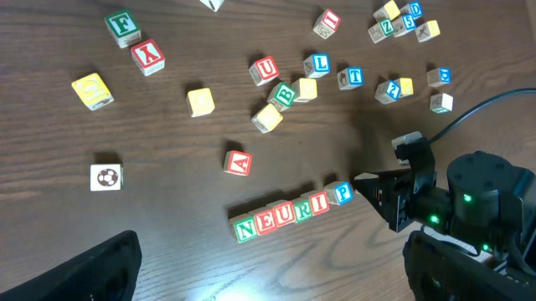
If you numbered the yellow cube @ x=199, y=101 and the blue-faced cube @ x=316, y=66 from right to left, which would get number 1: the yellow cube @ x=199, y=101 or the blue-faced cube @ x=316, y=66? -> the blue-faced cube
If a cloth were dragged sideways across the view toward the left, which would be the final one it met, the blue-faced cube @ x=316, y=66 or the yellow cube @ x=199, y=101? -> the yellow cube
